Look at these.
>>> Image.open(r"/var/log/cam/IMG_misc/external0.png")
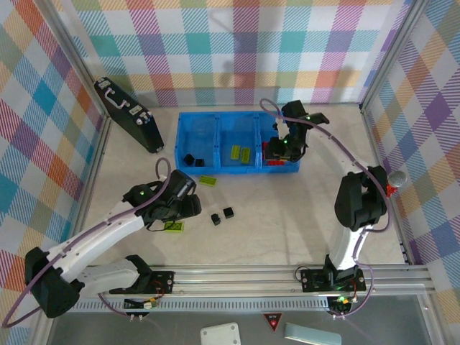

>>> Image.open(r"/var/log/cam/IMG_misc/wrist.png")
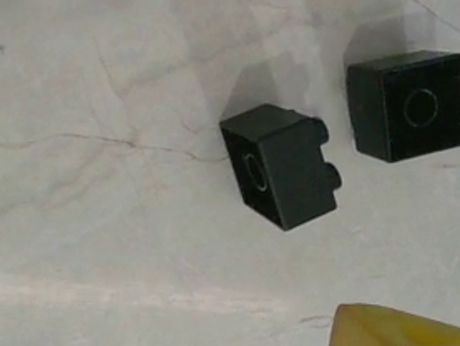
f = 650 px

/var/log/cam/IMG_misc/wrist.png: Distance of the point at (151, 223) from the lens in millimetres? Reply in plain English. I'd estimate 227 millimetres.
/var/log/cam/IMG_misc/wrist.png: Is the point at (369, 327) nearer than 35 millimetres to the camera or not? No.
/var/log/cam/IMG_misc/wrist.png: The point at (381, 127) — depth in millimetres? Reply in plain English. Approximately 227 millimetres.
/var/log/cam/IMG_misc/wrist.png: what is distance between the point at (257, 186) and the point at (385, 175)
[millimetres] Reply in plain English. Around 61 millimetres, point to point.
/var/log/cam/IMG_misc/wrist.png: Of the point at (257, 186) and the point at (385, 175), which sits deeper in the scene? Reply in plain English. The point at (385, 175), by depth.
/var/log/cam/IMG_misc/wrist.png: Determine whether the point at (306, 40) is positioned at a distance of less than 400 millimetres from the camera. Yes.
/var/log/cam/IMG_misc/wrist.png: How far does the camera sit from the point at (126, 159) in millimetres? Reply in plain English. I'd estimate 218 millimetres.
